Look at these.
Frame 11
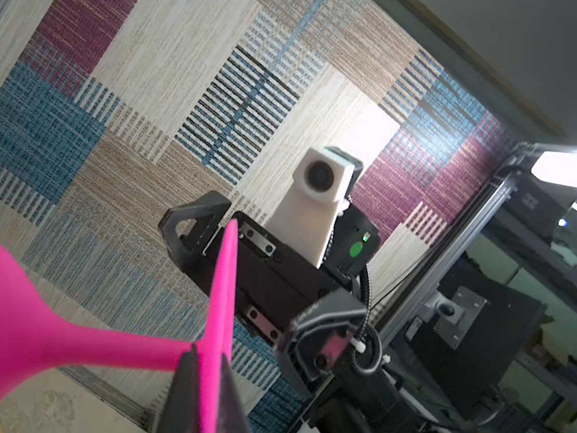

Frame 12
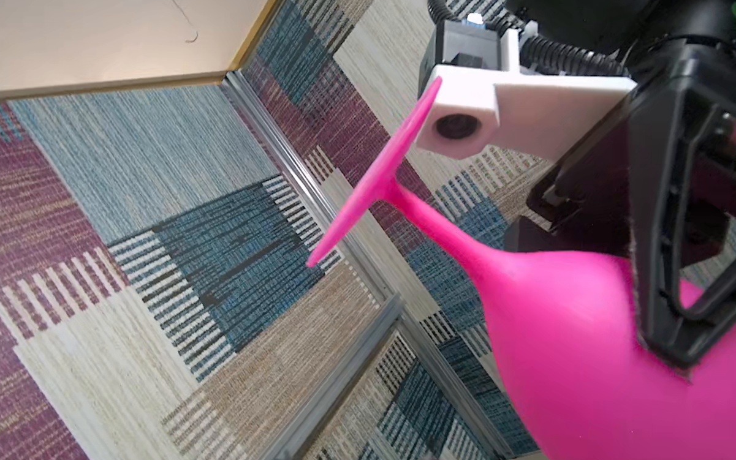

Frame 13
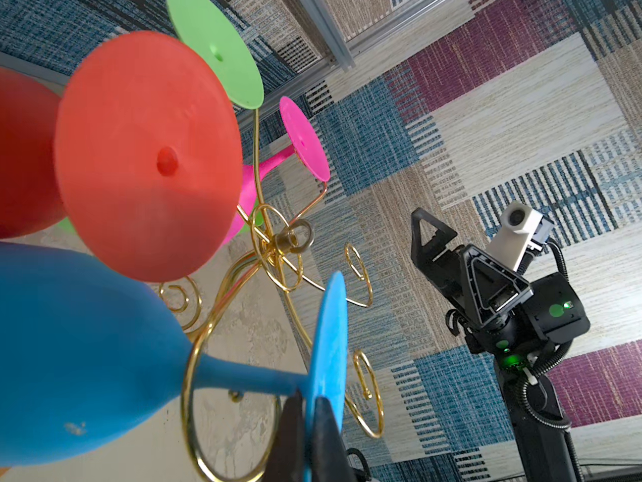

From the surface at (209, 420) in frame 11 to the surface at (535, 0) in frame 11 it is 261.8 cm.
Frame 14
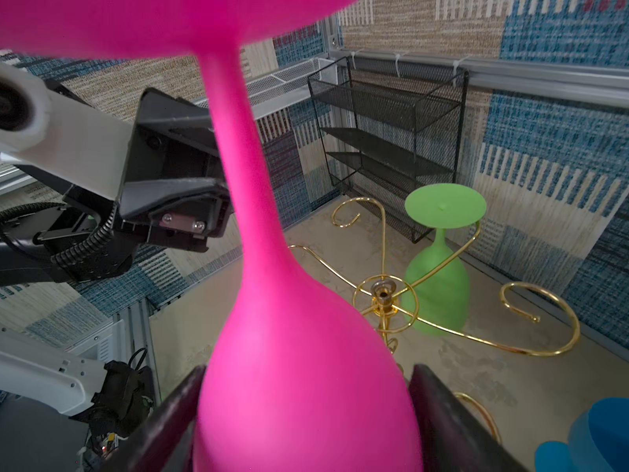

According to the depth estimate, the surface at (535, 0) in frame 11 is 207.4 cm from the camera.
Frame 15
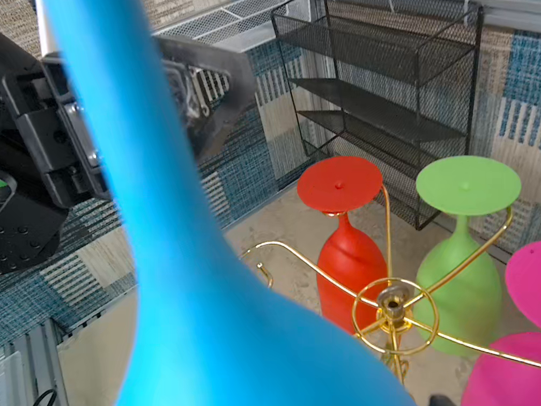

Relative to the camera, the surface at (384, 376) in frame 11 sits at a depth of 54.4 cm.
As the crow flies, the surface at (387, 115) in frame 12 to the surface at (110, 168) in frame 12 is 45.8 cm.
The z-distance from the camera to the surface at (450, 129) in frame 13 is 76.3 cm.
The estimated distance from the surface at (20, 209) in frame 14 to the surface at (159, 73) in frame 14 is 40.8 cm.
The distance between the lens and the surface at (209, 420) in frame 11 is 7.2 cm.
